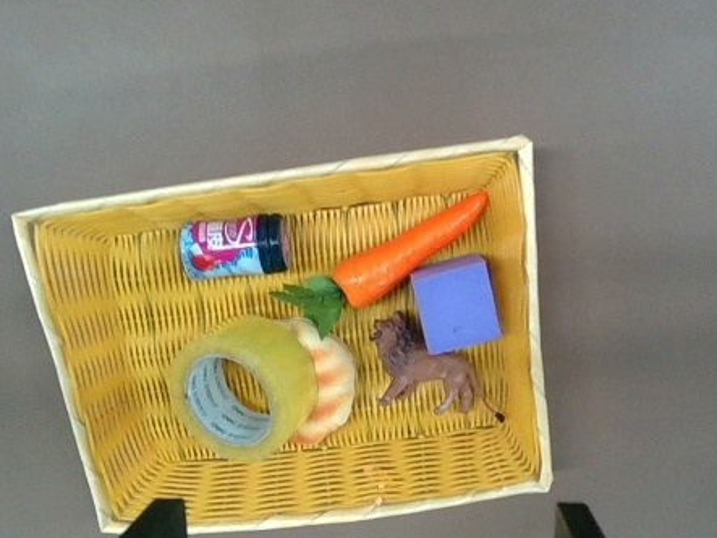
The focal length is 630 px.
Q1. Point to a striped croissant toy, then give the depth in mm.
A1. (327, 384), 528 millimeters

